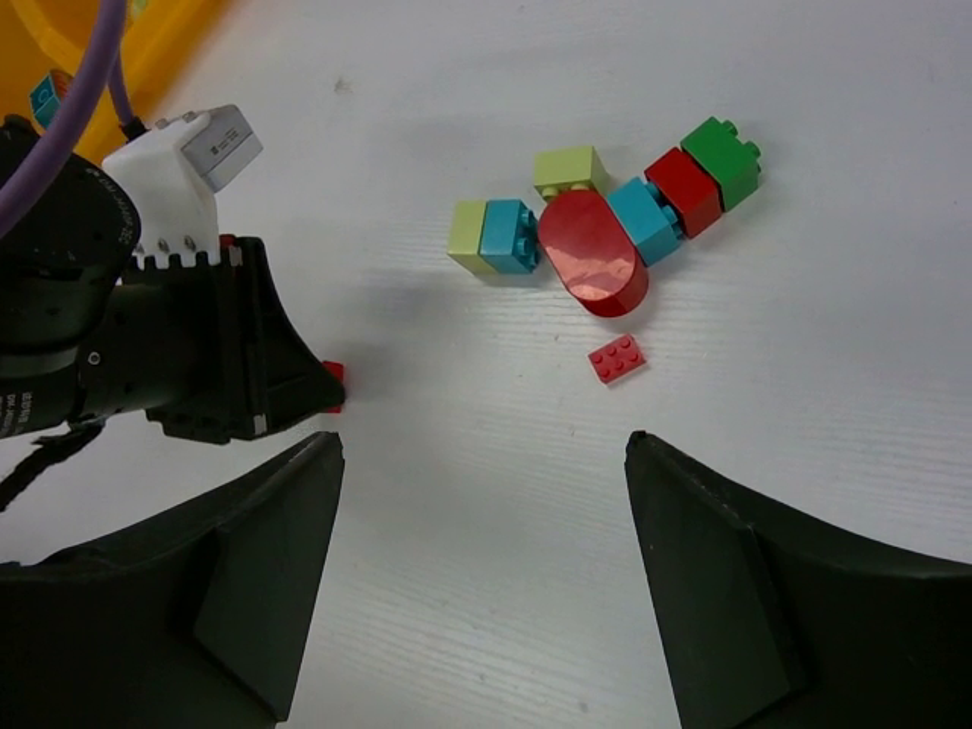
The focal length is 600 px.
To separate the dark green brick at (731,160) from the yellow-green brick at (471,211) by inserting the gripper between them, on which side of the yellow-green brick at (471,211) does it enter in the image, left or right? right
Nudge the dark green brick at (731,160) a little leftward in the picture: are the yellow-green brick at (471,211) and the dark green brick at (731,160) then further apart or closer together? closer together
